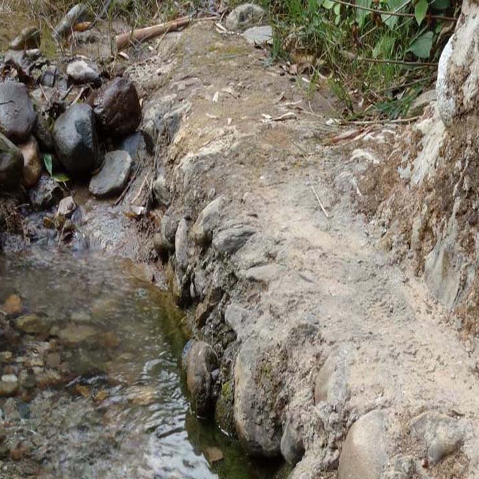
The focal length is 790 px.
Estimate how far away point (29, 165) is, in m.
5.863
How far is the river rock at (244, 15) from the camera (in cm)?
641.0
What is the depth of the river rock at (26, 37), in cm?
690.6
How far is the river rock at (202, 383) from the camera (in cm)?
385.4
